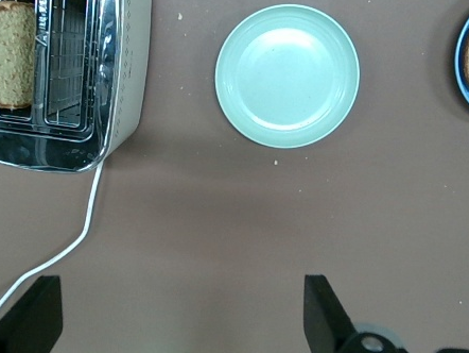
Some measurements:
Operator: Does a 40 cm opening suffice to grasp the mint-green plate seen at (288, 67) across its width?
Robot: yes
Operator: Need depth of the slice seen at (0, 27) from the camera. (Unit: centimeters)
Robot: 38.7 cm
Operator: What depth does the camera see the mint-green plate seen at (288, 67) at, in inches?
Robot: 22.9 in
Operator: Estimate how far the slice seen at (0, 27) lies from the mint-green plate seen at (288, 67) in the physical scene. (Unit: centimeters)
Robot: 36.5 cm
